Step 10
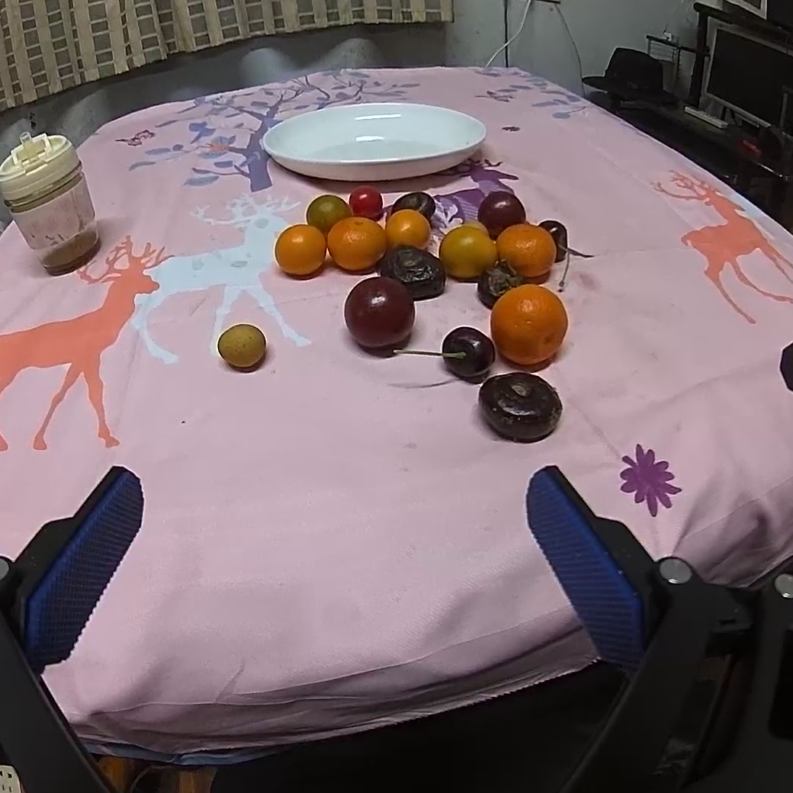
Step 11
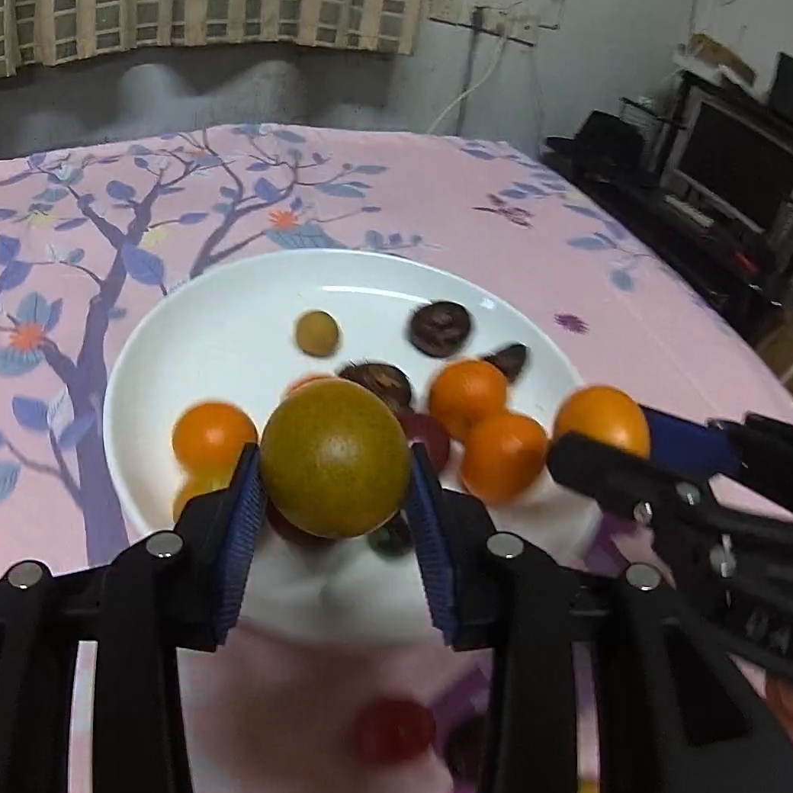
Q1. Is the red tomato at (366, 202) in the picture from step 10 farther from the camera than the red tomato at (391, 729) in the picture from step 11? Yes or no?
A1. yes

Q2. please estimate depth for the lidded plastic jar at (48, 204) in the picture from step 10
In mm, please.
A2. roughly 346 millimetres

